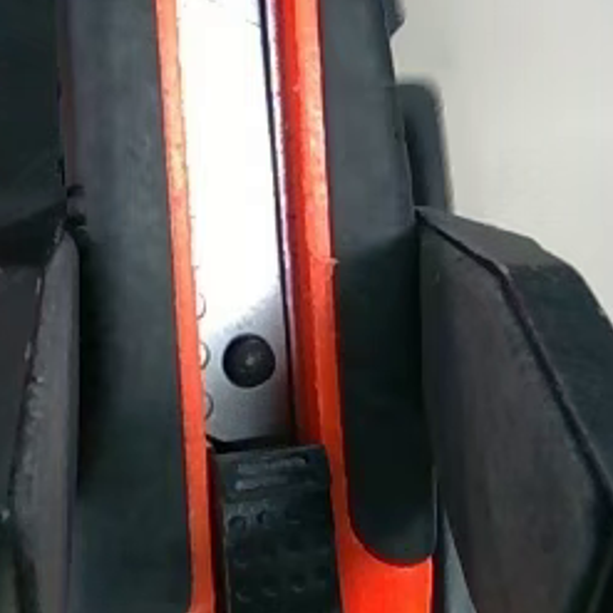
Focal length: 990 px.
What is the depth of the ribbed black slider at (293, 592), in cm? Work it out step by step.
Physical size: about 1.1 cm
Opposite edges: (220, 598), (337, 590)
Size in pixels = sqrt((337 - 220)^2 + (598 - 590)^2) = 117 px
Depth = focal length * physical size / size in pixels = 990 * 1.1 / 117 = 9.3 cm
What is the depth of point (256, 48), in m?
0.112
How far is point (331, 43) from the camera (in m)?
0.106
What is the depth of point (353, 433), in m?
0.098
